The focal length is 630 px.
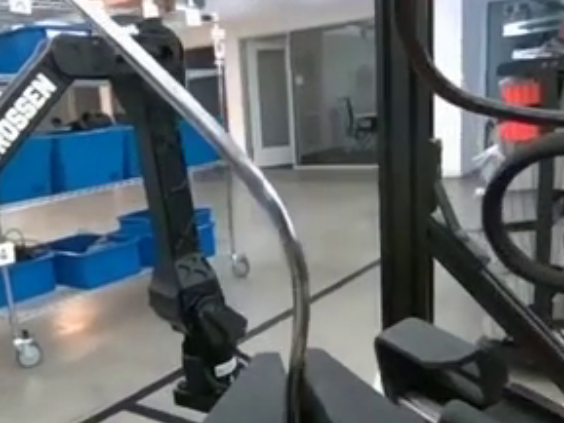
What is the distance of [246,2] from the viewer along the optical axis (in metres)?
5.228

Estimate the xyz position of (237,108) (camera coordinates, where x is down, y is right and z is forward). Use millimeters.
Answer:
(-844, -390, 5297)

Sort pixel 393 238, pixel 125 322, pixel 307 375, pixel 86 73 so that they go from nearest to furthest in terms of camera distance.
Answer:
1. pixel 307 375
2. pixel 393 238
3. pixel 86 73
4. pixel 125 322

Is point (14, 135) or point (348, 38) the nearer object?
point (14, 135)

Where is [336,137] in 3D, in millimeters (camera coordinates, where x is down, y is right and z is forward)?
(-590, 424, 5281)

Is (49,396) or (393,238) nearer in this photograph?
(393,238)

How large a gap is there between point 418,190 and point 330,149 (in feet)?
15.844

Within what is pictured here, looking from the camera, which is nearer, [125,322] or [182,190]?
[182,190]

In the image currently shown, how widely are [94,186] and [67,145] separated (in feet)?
0.747

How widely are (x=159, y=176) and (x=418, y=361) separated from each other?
48.4 centimetres

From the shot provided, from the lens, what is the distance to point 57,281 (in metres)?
2.939

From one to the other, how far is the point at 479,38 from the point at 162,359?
3491mm

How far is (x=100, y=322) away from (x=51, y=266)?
72.5cm

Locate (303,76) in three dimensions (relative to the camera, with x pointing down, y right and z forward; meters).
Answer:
(-1.077, 0.152, 5.261)

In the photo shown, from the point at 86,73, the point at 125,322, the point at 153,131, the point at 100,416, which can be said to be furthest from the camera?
the point at 125,322

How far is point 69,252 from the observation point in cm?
292.4

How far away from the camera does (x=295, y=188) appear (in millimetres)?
5305

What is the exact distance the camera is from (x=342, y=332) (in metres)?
3.026

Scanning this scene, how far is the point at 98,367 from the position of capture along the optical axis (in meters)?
2.891

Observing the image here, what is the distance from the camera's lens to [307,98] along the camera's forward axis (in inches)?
207.72

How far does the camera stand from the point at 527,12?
15.846 feet

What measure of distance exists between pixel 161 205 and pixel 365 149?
15.355 feet

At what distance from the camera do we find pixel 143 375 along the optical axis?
108.84 inches
